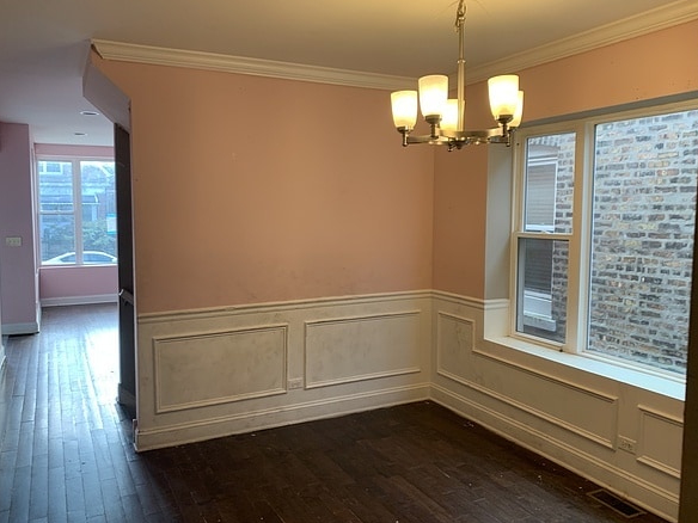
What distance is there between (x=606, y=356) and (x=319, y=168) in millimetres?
2298

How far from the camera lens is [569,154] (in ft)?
12.0

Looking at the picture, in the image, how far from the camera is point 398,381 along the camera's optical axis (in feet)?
14.9

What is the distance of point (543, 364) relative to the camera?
3.59 m

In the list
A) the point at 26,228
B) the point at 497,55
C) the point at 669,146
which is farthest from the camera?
the point at 26,228

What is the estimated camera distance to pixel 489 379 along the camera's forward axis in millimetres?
4052

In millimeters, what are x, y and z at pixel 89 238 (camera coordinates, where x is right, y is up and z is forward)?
(-4314, 387, 9209)

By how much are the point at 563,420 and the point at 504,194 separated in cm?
160

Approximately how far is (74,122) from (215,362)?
4282 mm

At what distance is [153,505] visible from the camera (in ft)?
9.75

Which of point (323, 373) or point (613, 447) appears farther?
point (323, 373)

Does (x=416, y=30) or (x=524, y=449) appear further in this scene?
(x=524, y=449)

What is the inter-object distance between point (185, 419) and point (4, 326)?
4348 millimetres

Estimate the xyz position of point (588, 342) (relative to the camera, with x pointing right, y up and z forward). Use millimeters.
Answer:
(1538, -518, 3602)

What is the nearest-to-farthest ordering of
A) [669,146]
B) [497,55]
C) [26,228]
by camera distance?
[669,146]
[497,55]
[26,228]

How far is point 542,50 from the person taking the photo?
136 inches

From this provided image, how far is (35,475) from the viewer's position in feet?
10.8

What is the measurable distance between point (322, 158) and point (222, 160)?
0.74 m

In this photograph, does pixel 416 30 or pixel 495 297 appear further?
pixel 495 297

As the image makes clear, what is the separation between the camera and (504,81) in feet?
7.52

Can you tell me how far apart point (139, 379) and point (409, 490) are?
6.09 ft

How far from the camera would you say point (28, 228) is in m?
6.97

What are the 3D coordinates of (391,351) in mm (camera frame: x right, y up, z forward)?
(341, -727, 4505)
